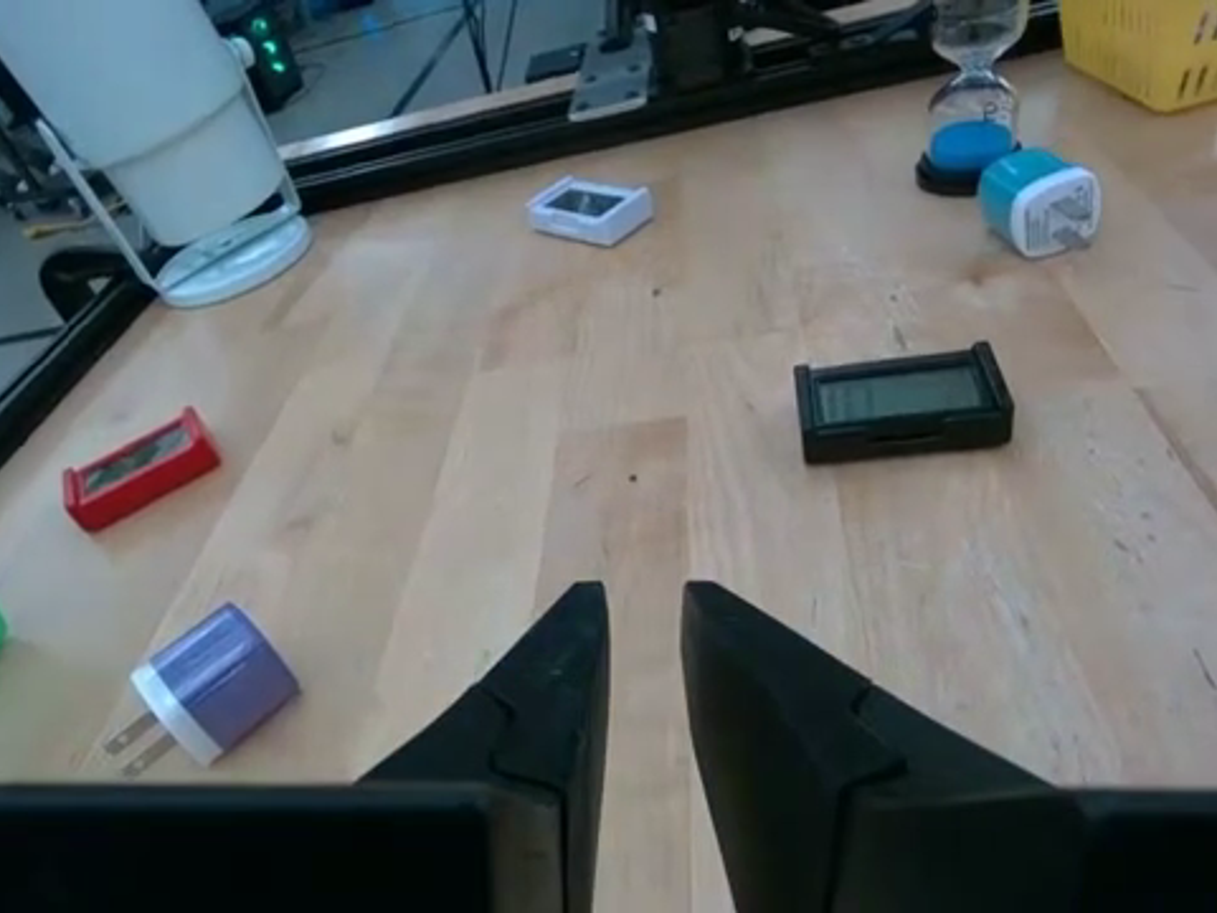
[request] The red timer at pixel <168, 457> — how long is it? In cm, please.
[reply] 6.4 centimetres
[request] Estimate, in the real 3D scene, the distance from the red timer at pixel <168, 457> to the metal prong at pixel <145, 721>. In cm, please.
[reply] 13.8 centimetres
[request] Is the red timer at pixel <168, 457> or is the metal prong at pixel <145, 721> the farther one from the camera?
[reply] The red timer
